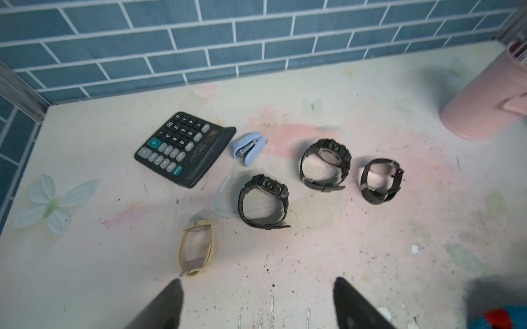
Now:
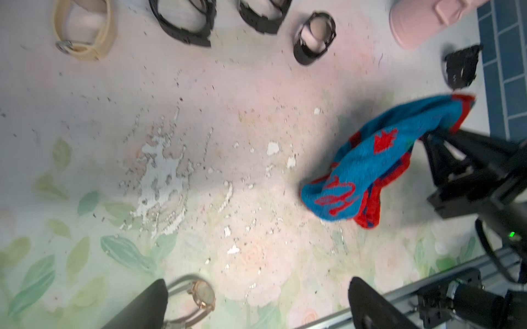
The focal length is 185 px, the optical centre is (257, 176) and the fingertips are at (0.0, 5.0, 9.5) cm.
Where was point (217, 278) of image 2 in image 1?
out of view
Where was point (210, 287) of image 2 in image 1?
out of view
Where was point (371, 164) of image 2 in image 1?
out of view
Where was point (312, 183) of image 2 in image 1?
out of view
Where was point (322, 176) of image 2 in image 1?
out of view
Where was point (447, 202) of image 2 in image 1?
out of view
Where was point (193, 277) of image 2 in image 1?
out of view
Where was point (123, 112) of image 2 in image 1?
[227, 317]
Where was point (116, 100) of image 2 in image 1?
[220, 306]
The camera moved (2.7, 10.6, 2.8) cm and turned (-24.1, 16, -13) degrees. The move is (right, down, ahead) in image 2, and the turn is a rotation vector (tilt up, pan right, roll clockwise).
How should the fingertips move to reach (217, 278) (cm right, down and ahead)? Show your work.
Match in image 1: out of view, so can't triangulate
Depth ≈ 23.2 cm
Right of the camera ≈ -5.0 cm
Down from the camera ≈ 12.0 cm
From the fingertips = (right, down, depth) - fingertips = (-5.0, 12.0, 23.2) - (0.0, 5.0, 9.5) = (-5.0, 7.0, 13.7) cm
Between the fingers? no
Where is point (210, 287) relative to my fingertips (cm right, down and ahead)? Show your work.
Match in image 1: out of view, so can't triangulate
Depth ≈ 22.8 cm
Right of the camera ≈ -5.8 cm
Down from the camera ≈ 12.9 cm
From the fingertips = (right, down, depth) - fingertips = (-5.8, 12.9, 22.8) - (0.0, 5.0, 9.5) = (-5.8, 7.9, 13.3) cm
Between the fingers? no
